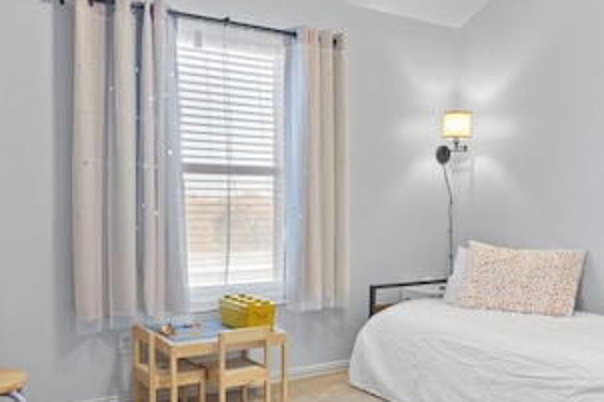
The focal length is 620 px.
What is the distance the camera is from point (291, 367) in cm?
380

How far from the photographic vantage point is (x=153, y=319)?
3.23 metres

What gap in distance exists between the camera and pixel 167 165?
323cm

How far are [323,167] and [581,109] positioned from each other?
1571mm

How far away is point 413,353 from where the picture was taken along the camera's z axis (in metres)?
3.31

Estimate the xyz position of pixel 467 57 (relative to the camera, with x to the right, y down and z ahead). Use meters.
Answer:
(1.19, -1.04, 4.33)

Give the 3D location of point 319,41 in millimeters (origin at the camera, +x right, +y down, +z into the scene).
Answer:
(105, -969, 3656)

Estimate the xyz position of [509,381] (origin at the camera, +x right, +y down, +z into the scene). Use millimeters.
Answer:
(933, 802, 2794)

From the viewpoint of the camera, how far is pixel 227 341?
3.03 metres

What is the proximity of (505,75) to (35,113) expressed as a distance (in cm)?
288

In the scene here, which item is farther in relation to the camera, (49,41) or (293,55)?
(293,55)

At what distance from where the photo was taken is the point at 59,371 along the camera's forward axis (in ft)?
10.2

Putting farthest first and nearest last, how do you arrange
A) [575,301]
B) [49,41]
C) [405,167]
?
[405,167] > [575,301] > [49,41]

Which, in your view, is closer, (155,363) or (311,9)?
(155,363)

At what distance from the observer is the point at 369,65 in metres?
4.00

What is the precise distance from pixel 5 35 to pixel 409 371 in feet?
8.61

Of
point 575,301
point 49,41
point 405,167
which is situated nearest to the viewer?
point 49,41

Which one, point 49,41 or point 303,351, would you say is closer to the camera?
point 49,41

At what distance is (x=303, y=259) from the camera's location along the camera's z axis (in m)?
3.68

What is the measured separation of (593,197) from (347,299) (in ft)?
5.20

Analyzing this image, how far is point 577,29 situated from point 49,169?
305 cm

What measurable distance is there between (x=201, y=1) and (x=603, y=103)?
2359mm

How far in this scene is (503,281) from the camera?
11.8 ft
